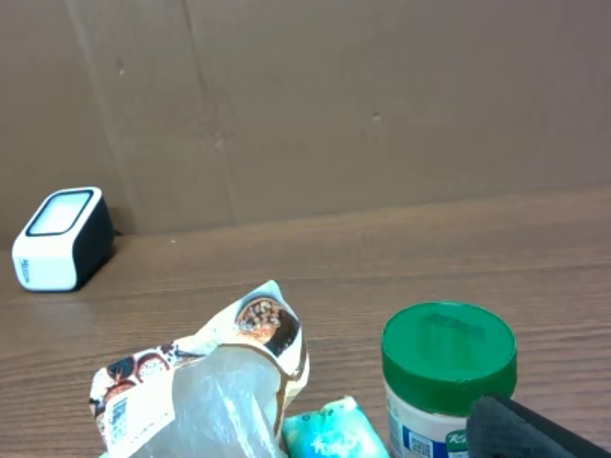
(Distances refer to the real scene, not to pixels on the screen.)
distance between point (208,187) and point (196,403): 443mm.
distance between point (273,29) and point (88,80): 245mm.
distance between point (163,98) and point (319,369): 394mm.
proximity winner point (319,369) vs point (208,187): Point (319,369).
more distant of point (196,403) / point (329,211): Point (329,211).
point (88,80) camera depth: 592mm.
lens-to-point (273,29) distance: 550mm.
